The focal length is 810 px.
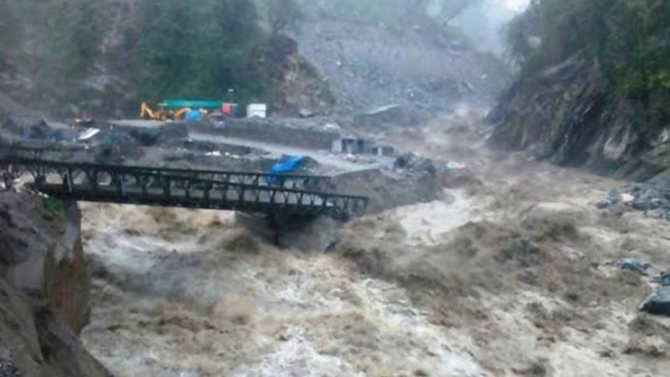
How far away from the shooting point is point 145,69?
5344 centimetres

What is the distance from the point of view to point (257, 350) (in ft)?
59.8

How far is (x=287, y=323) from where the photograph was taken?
20047 millimetres

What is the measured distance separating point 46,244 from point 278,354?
554cm

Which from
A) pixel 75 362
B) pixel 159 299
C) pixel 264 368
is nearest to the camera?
pixel 75 362

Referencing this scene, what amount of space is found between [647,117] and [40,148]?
96.7ft

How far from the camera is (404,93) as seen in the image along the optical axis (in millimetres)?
66625

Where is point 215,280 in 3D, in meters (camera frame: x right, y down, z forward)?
(-3.45, 2.64, 23.28)

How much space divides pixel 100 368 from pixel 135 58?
42815 millimetres

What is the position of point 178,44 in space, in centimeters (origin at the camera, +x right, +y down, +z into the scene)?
(-1039, -962, 5362)

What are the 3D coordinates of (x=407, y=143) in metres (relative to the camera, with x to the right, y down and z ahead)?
(4.93, -3.03, 54.56)

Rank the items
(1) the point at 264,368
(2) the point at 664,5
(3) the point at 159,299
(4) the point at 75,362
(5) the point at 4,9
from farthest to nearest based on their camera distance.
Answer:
(5) the point at 4,9, (2) the point at 664,5, (3) the point at 159,299, (1) the point at 264,368, (4) the point at 75,362

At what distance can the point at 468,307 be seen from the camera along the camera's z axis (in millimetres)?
22078

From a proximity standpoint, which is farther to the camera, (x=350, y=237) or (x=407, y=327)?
(x=350, y=237)

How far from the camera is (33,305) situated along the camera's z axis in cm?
1320

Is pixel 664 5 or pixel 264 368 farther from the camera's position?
pixel 664 5

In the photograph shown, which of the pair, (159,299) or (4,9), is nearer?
(159,299)

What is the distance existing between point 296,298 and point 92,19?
38.0m

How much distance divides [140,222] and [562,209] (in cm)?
1714

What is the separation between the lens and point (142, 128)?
40656 mm

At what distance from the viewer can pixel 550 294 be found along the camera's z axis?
76.4 ft

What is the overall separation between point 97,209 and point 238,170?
7.78 meters

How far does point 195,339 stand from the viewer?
18562 mm
